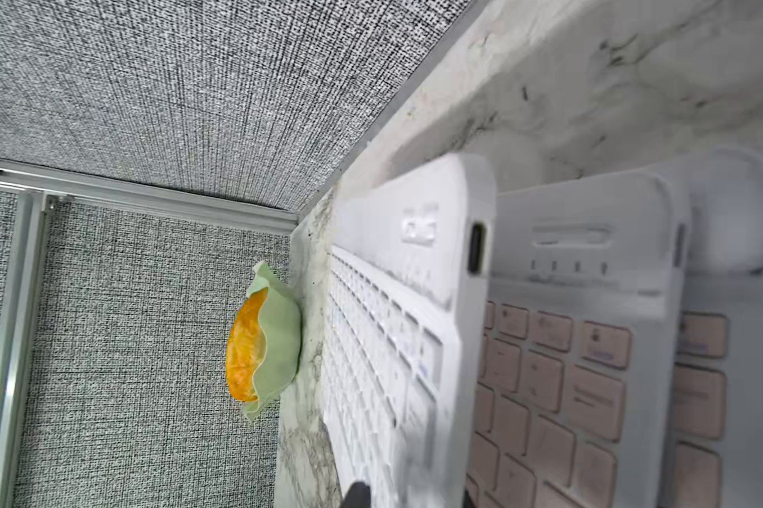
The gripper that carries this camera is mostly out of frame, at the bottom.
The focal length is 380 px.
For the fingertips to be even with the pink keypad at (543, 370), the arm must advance 3.3 cm.
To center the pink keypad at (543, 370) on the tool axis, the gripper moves 4.1 cm right and 1.5 cm up.
